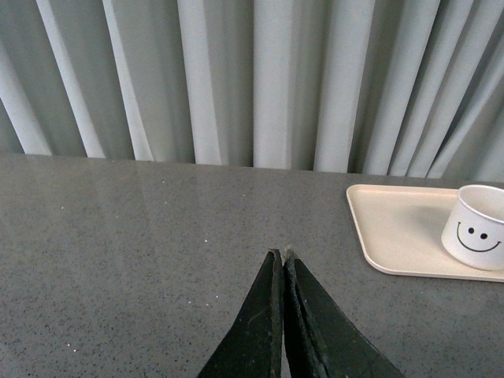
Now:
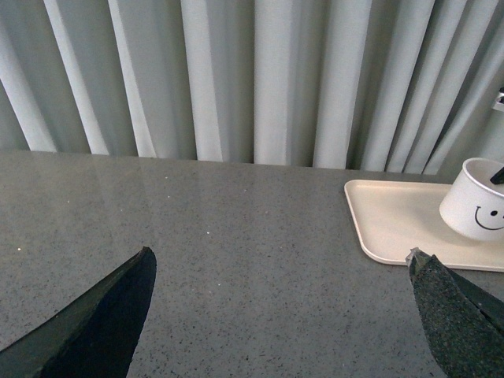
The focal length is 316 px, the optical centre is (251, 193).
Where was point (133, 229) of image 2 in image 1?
[128, 237]
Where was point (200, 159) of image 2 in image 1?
[198, 162]
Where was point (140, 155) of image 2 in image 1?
[137, 158]
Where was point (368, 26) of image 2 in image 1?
[371, 26]
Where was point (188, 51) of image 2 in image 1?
[185, 52]
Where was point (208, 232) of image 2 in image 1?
[206, 240]
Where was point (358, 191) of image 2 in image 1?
[361, 197]
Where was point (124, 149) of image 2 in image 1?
[120, 151]
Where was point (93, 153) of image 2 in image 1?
[89, 156]
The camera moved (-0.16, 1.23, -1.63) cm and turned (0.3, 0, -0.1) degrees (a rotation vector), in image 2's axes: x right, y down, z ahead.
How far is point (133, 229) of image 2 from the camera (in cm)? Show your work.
Match in image 1: (128, 237)
Lens distortion: small
With the camera's turn undone = (128, 237) rotated by (-0.3, 0, 0.1) degrees = (128, 238)
Parallax in y = 238 - 229 = 9 px, too small to triangulate
Depth by eye ~ 50.1 cm
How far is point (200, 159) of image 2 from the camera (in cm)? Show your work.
Match in image 1: (198, 162)
Lens distortion: small
With the camera's turn undone = (198, 162) rotated by (-0.3, 0, 0.1) degrees = (198, 164)
Parallax in y = 164 - 159 = 5 px, too small to triangulate
Depth by eye ~ 72.8 cm
